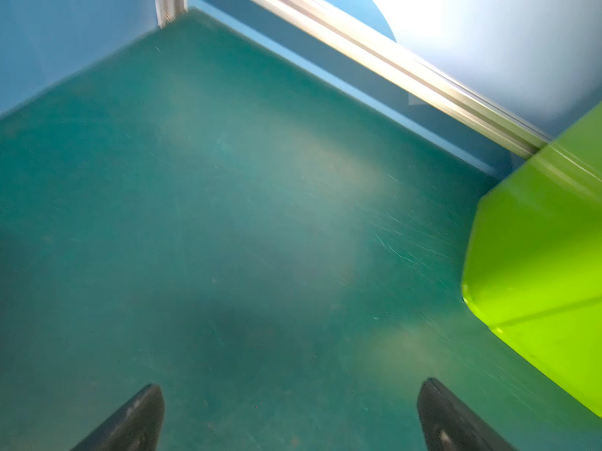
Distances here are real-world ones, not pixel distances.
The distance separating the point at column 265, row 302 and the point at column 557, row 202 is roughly 28.4 centimetres.
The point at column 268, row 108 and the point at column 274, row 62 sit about 10.4 centimetres from each other.
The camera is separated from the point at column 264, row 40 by 40.5 centimetres.
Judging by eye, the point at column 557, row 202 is 24.9 centimetres from the camera.
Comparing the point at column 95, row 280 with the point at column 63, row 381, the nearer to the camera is the point at column 63, row 381.
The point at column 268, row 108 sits 33.4 centimetres from the camera.
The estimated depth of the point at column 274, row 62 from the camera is 39.0 centimetres.
